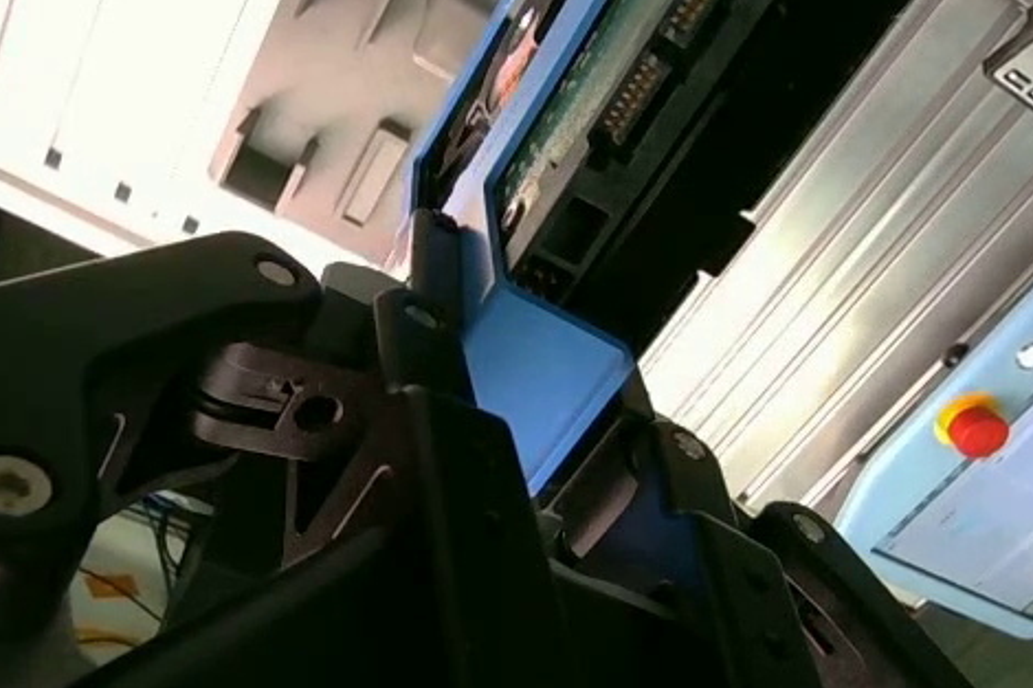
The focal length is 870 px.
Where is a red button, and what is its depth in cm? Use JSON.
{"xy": [979, 429], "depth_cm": 48.6}
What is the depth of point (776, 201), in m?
0.48
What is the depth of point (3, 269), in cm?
137.4
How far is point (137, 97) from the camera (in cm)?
45.5
